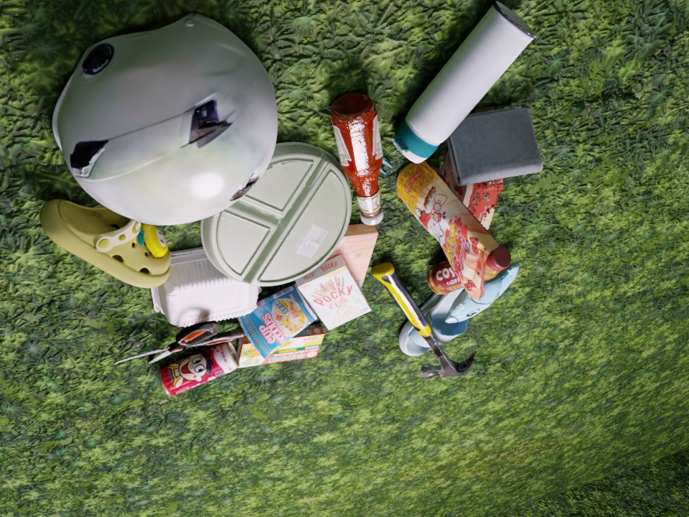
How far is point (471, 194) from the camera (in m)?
0.988
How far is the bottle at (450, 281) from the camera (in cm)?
113.1
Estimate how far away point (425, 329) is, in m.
1.206
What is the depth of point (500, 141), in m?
0.922
